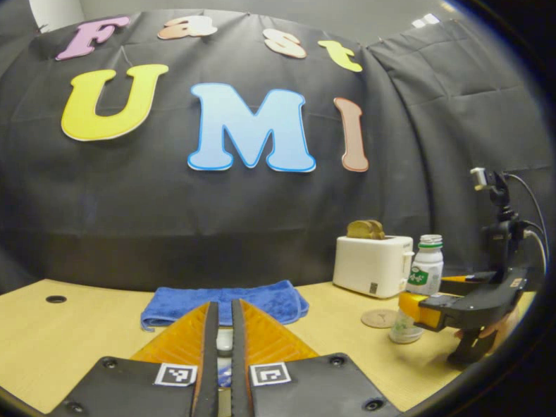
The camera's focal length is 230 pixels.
Say the depth of the small white teapot lid seen at (225, 341). Answer in m.
0.081 meters
What's the camera's distance to the round coaster seen at (378, 317)? Answer in m.
0.402 meters
Range to the point at (52, 174)? Answer in m.
0.369 meters
Tell me the distance from the camera to the point at (337, 283). Answer in m.
0.638 meters
Of the two, the point at (361, 84) and the point at (330, 253), which is closest to the camera?
The point at (330, 253)
Checking: how far is the point at (55, 100) from my camera right now? Answer in m.
0.355 meters
Find the real distance, not the image one, between the point at (53, 129) and the round coaster seen at (378, 317). Answer in m.
1.002 meters
Distance of the point at (53, 129) from the lens? Answer in m.
0.361 meters
